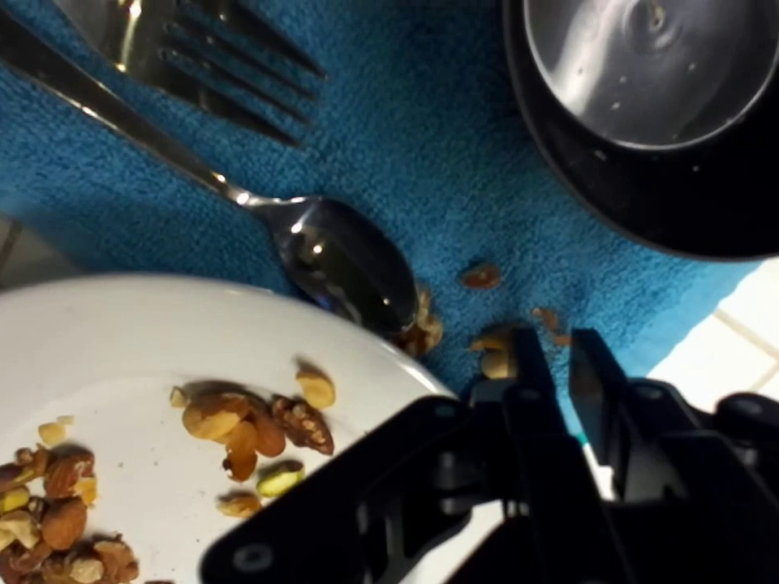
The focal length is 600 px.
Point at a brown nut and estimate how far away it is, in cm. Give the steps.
Position in the image: (65, 520)
Endpoints: (46, 542), (83, 501)
Apparent span = √((83 − 46)² + (542 − 501)²) = 55 px
Real span ≈ 1.8 cm
Depth = focal length × real span / apparent span = 600 × 1.8 / 55 = 19.6 cm
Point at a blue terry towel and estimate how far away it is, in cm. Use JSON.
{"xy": [422, 152], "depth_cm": 16.0}
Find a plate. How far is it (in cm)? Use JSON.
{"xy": [75, 347], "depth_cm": 16.3}
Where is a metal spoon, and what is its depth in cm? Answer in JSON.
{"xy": [346, 266], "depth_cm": 16.8}
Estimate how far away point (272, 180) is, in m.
0.161
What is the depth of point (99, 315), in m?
0.157
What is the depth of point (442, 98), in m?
0.154
